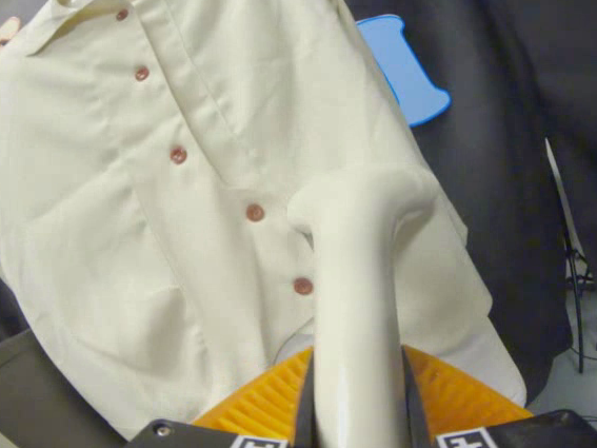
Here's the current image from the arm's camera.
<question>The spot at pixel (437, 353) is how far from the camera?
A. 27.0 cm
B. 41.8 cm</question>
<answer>A. 27.0 cm</answer>
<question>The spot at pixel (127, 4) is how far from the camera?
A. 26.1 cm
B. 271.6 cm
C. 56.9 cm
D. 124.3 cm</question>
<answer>A. 26.1 cm</answer>
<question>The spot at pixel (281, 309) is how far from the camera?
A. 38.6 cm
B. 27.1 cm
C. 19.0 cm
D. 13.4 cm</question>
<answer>B. 27.1 cm</answer>
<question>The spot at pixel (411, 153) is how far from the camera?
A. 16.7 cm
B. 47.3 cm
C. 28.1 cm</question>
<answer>C. 28.1 cm</answer>
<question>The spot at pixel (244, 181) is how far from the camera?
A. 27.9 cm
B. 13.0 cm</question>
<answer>A. 27.9 cm</answer>
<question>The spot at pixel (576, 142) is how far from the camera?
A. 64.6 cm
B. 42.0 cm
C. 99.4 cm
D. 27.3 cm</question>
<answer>A. 64.6 cm</answer>
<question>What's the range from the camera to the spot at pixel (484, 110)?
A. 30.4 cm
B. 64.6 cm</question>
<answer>B. 64.6 cm</answer>
